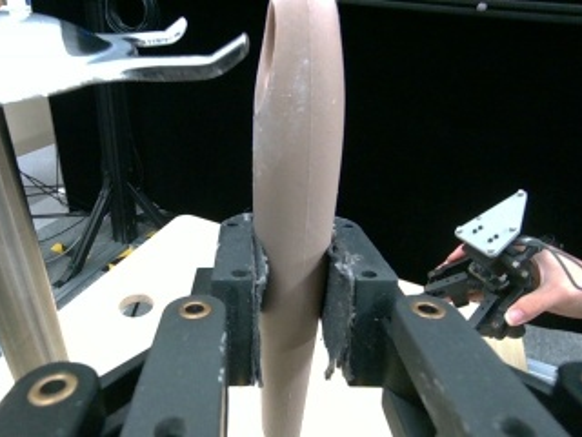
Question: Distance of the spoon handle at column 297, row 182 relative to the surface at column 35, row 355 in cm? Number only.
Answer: 10.1

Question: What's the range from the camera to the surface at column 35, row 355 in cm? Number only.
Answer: 11.6

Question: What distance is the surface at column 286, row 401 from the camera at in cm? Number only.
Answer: 12.0

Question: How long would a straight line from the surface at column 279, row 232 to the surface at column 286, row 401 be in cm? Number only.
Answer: 6.2

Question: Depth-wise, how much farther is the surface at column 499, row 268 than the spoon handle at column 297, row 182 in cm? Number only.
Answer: 33.2

